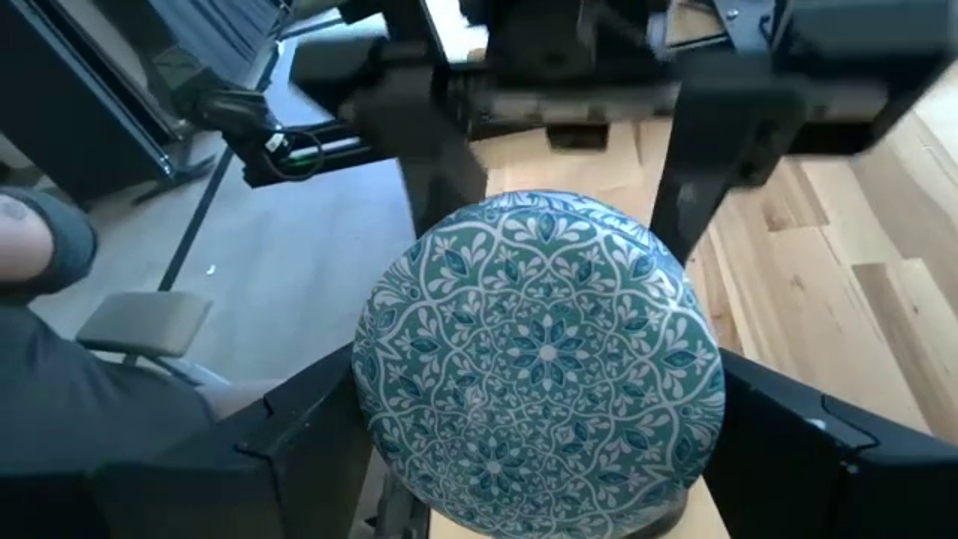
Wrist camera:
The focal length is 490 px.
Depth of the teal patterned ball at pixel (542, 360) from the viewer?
Roughly 76 millimeters.
